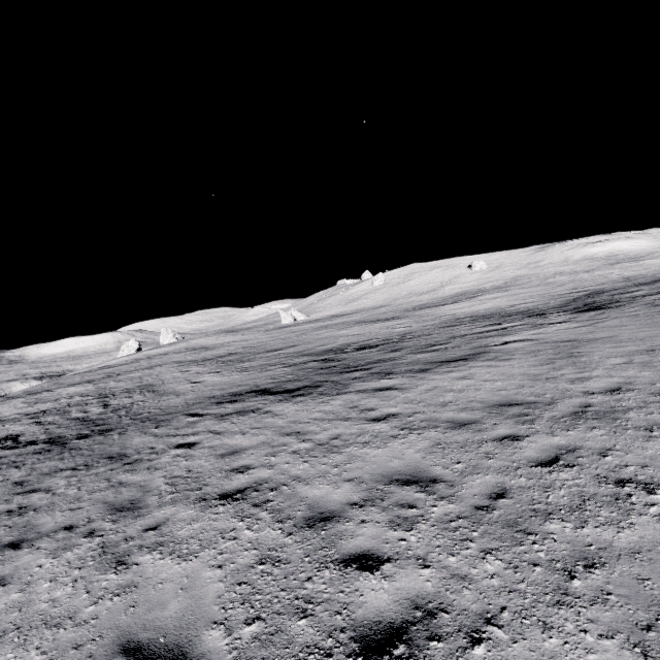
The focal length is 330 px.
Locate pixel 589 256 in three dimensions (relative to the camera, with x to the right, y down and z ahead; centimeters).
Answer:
(4902, -1394, 6238)

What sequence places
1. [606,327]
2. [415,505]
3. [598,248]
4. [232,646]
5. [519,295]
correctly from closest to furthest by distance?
1. [232,646]
2. [415,505]
3. [606,327]
4. [519,295]
5. [598,248]

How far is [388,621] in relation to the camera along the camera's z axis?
11.1 ft

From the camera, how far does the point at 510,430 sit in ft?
22.9

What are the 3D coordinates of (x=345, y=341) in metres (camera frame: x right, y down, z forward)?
(1.36, 1.01, 28.06)

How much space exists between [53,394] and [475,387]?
108 ft

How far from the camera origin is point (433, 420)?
8.28m

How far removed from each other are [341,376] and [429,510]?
401 inches

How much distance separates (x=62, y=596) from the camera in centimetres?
459

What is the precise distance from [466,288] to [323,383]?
5369cm

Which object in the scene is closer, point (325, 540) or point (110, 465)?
point (325, 540)

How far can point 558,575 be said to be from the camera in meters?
3.54

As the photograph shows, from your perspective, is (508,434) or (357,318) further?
(357,318)

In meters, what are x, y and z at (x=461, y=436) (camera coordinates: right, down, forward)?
(2.84, 2.31, 7.13)

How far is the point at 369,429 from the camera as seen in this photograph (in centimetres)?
846

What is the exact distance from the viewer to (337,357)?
20812 millimetres

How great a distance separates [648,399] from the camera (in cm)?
720

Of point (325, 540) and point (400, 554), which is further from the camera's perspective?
point (325, 540)

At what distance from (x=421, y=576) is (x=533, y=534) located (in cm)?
156

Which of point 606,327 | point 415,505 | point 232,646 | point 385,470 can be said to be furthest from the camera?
point 606,327

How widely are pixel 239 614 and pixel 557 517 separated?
4.17 meters

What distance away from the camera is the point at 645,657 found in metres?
2.70

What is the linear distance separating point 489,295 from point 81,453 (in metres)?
45.8
